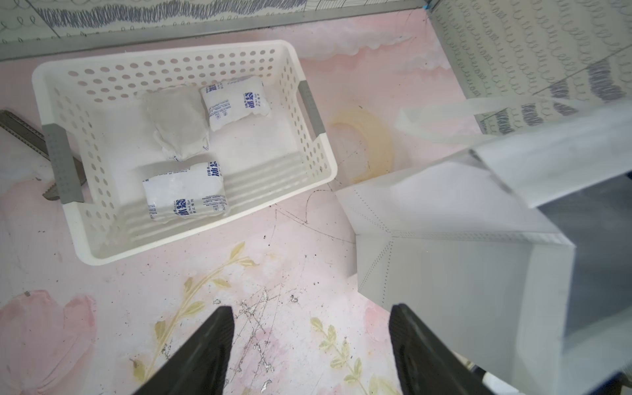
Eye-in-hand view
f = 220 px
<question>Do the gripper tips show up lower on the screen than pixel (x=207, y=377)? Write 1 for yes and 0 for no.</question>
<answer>0.</answer>
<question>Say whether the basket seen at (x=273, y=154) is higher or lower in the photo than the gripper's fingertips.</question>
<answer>In the photo, the basket seen at (x=273, y=154) appears higher than the gripper's fingertips.</answer>
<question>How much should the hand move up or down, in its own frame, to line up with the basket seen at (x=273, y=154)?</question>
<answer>Move the gripper 28mm down.</answer>
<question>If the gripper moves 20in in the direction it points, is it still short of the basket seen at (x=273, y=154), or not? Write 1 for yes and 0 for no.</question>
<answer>0</answer>
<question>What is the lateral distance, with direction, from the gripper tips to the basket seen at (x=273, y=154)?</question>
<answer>From here, 65mm to the left.</answer>
